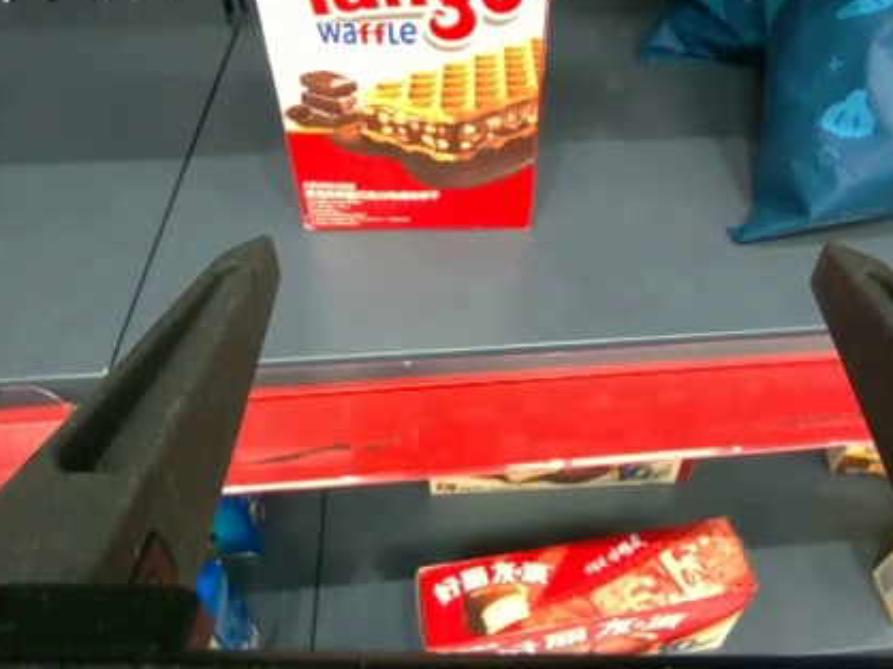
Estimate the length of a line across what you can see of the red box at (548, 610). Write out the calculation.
Real size ≈ 24.6 cm
Endpoints: (420, 632), (755, 577)
Size in the image = √((755 − 420)² + (632 − 577)²) = 339 px
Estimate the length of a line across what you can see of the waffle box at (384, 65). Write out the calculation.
Real size ≈ 9.7 cm
Endpoints: (270, 65), (543, 65)
Size in the image = 543 − 270 = 273 px
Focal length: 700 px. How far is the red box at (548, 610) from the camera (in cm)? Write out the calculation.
Depth = focal length × real size ÷ size in the image = 700 × 24.6 ÷ 339 = 50.8 cm
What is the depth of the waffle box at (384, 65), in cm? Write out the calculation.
Depth = focal length × real size ÷ size in the image = 700 × 9.7 ÷ 273 = 24.9 cm
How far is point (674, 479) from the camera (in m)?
0.69
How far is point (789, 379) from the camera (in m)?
0.26
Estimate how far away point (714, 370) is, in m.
0.26
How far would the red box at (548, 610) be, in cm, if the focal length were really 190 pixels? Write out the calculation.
Depth = focal length × real size ÷ size in the image = 190 × 24.6 ÷ 339 = 13.8 cm
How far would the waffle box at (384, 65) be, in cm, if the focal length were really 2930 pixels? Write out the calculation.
Depth = focal length × real size ÷ size in the image = 2930 × 9.7 ÷ 273 = 104.1 cm
